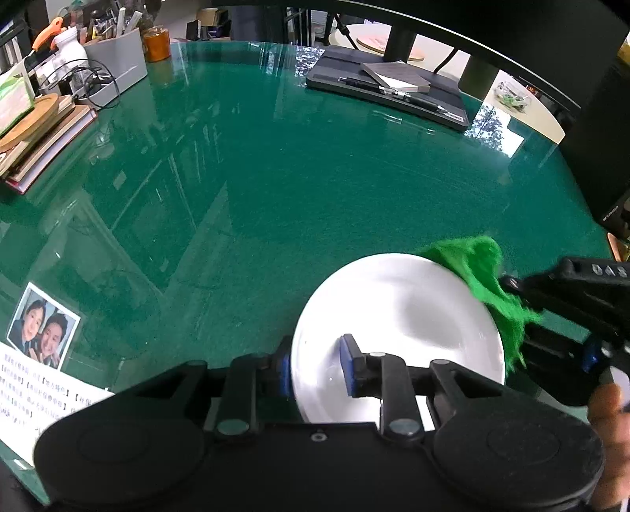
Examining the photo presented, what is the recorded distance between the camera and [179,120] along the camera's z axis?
26.6 centimetres

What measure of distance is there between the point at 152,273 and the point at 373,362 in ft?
0.539

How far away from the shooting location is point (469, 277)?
0.461ft

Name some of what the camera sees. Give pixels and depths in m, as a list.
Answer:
- grey organiser [114,67]: 0.267 m
- green cloth [484,276]: 0.144 m
- white bowl [406,315]: 0.145 m

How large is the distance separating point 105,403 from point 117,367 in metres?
0.124

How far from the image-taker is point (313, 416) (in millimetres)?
112

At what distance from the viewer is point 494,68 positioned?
42.3 centimetres

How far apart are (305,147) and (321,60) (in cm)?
20.6

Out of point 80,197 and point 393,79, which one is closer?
point 80,197

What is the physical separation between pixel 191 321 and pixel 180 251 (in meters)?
0.054

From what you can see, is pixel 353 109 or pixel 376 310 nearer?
pixel 376 310

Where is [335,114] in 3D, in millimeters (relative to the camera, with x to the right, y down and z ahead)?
(17, -177, 295)

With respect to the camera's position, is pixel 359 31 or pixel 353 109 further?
pixel 359 31

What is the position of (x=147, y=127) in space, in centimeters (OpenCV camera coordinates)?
(-19.4, -16.2, 25.8)

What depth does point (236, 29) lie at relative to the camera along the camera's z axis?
51.74 inches

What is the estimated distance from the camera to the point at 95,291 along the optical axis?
0.169 metres

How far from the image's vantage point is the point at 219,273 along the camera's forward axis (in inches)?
7.47

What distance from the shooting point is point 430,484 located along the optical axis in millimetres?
41
